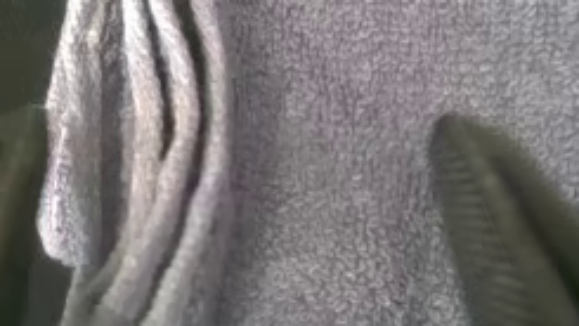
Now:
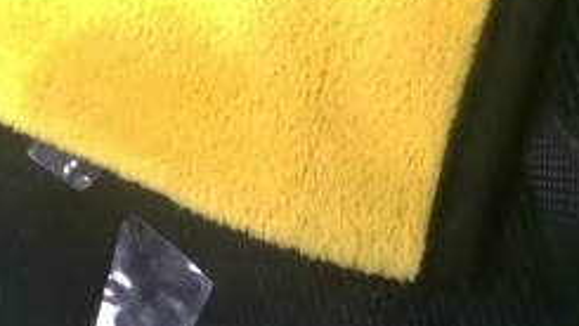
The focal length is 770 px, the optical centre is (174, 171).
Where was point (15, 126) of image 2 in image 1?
out of view
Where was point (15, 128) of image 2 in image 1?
out of view
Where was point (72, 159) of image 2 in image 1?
out of view
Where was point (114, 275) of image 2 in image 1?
out of view
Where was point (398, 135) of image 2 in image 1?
out of view
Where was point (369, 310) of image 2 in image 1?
out of view
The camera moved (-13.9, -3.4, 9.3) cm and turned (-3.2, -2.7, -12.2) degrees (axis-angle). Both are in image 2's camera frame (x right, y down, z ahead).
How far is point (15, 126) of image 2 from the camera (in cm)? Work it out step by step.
Same point in image 1: out of view, so can't triangulate
Estimated depth ≈ 14.6 cm
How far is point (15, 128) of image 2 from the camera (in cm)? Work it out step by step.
Same point in image 1: out of view, so can't triangulate
Estimated depth ≈ 14.8 cm
